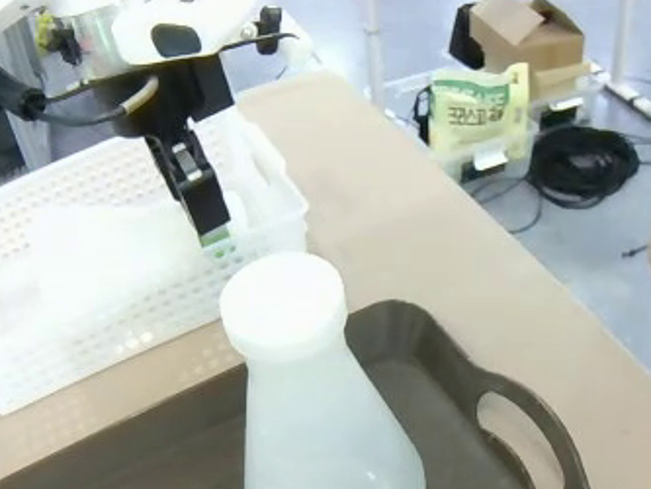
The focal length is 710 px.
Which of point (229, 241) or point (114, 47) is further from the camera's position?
point (229, 241)

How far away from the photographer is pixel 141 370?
1.670 ft

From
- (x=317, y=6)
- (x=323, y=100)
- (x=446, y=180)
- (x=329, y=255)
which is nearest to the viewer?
(x=329, y=255)

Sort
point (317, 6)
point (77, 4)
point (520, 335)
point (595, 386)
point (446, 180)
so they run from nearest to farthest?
point (77, 4)
point (595, 386)
point (520, 335)
point (446, 180)
point (317, 6)

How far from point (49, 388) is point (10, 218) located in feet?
0.632

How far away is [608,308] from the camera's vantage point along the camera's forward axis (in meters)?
1.575

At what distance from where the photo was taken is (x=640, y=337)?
1.496m

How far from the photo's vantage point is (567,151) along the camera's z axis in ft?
6.656

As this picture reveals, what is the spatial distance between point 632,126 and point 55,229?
2111 millimetres

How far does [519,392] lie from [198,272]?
236 mm

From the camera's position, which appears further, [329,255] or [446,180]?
[446,180]

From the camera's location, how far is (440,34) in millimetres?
2922

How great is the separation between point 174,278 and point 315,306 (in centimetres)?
23.7

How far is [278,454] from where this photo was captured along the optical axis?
31.9cm

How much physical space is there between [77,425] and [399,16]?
9.594 feet

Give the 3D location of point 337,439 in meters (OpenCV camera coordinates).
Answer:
(0.004, 0.088, 0.314)

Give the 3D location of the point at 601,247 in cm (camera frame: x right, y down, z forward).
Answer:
(71.0, -0.2, 174.7)

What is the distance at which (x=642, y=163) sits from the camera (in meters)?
2.018

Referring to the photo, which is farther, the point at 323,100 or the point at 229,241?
the point at 323,100

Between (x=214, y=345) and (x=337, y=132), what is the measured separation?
292 millimetres

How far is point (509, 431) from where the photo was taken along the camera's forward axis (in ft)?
1.355

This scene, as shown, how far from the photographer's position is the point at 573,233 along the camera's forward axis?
1.798 m

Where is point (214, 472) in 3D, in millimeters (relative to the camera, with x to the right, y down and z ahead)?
(-73, 139, 426)
